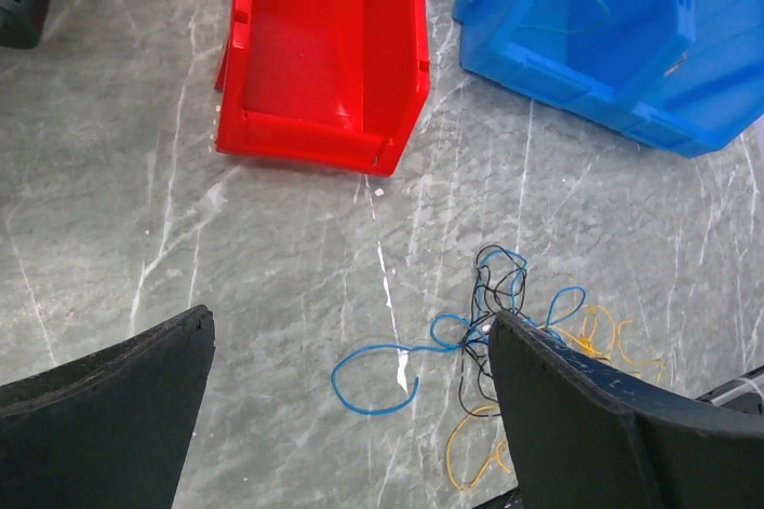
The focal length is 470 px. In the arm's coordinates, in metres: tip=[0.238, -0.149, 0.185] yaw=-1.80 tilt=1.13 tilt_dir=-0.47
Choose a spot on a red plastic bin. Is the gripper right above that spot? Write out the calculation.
Red plastic bin: pixel (322, 81)
Spot straight below the gripper: (239, 332)
Offset right in the image ≈ 0.046 m
Offset up in the image ≈ 0.185 m
Image right, in the arm's axes = (cos(yaw), sin(yaw)) = (cos(-1.80), sin(-1.80)) = (-0.227, -0.974)
Image up, in the arm's axes = (-sin(yaw), cos(yaw)) = (0.974, -0.227)
Move = offset right × image right + offset up × image up = 0.046 × (-0.227, -0.974) + 0.185 × (0.974, -0.227) = (0.170, -0.087) m
Target = tip + move = (0.238, -0.149) + (0.170, -0.087) = (0.408, -0.236) m
Distance to move = √(0.170² + (-0.087)²) = 0.191 m
Lined up (within 0.02 m)? 0.191 ≥ 0.02, so no
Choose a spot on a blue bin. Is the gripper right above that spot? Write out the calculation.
Blue bin: pixel (662, 67)
Spot straight below the gripper: (239, 332)
Offset right in the image ≈ 0.311 m
Offset up in the image ≈ 0.224 m
Image right, in the arm's axes = (cos(yaw), sin(yaw)) = (cos(-1.80), sin(-1.80)) = (-0.227, -0.974)
Image up, in the arm's axes = (-sin(yaw), cos(yaw)) = (0.974, -0.227)
Move = offset right × image right + offset up × image up = 0.311 × (-0.227, -0.974) + 0.224 × (0.974, -0.227) = (0.148, -0.354) m
Target = tip + move = (0.238, -0.149) + (0.148, -0.354) = (0.386, -0.503) m
Distance to move = √(0.148² + (-0.354)²) = 0.384 m
Lined up (within 0.02 m)? 0.384 ≥ 0.02, so no
